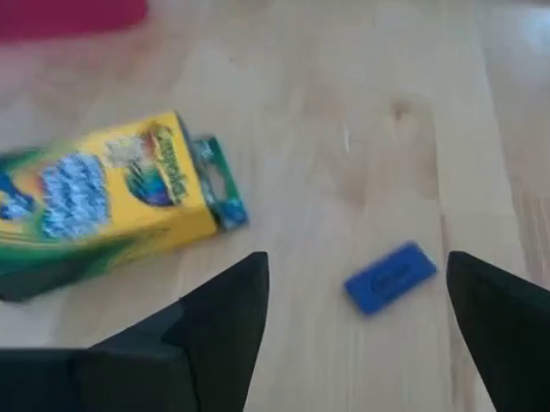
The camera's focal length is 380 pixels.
Answer with the object that is smaller in real life, the green-yellow crayon box located at (x=100, y=200) or the small blue eraser.
Answer: The small blue eraser
Relative position in the image: is the small blue eraser right or left of the green-yellow crayon box located at (x=100, y=200)?
Answer: Right
When the small blue eraser is moved to the green-yellow crayon box located at (x=100, y=200), is the motion up or down in the image?
Answer: Up
